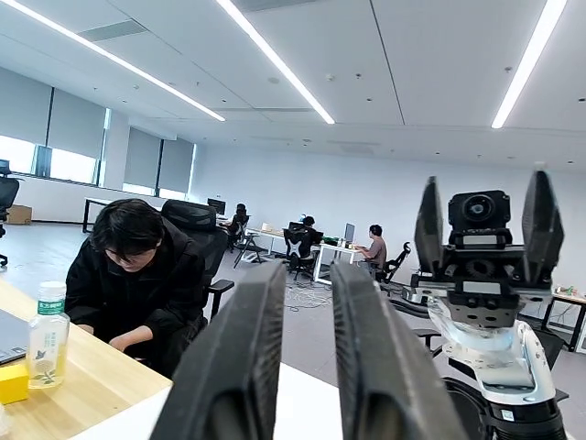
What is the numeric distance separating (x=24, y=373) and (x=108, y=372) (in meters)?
0.148

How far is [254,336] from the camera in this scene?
0.063 m

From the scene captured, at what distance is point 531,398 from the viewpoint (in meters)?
0.263

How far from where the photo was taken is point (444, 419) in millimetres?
50

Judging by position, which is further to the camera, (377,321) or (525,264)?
(525,264)

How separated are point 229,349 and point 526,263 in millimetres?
199

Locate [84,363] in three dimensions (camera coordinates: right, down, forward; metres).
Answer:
(-0.490, 0.271, 0.623)

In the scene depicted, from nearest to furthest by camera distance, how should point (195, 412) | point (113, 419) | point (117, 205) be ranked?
point (195, 412), point (113, 419), point (117, 205)

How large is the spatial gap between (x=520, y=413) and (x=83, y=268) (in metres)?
1.357

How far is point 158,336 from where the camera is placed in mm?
1077

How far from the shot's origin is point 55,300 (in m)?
0.528

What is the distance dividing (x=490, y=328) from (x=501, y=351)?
0.045m

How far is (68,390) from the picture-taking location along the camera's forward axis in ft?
1.758

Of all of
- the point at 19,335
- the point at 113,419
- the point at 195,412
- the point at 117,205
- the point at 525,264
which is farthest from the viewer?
the point at 117,205

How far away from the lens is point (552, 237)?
15.9 centimetres

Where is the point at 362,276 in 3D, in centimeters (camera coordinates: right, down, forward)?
(1.7, 1.0, 8.0)

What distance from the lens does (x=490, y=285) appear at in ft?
0.639

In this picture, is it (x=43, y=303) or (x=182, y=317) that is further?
(x=182, y=317)

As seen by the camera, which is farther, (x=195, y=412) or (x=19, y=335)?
(x=19, y=335)

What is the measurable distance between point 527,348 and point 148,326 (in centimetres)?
116.1

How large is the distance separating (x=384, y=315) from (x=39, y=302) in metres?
0.688

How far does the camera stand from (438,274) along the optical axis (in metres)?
0.209

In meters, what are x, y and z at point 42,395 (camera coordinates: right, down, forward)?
(-0.484, 0.284, 0.508)
